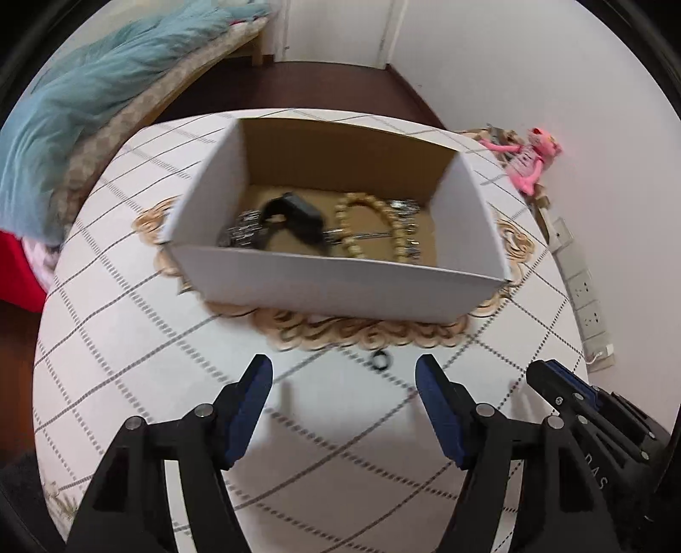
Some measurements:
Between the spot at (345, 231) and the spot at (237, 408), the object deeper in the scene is the spot at (345, 231).
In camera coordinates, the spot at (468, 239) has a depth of sixteen centimetres.
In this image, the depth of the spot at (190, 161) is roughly twenty-two centimetres.
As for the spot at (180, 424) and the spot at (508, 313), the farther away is the spot at (508, 313).
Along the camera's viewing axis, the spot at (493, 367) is seventeen centimetres out.
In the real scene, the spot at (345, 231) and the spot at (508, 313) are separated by sixteen centimetres, point to point.
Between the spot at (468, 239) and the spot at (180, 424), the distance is nineteen centimetres.
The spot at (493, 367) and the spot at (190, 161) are thirty-four centimetres apart.
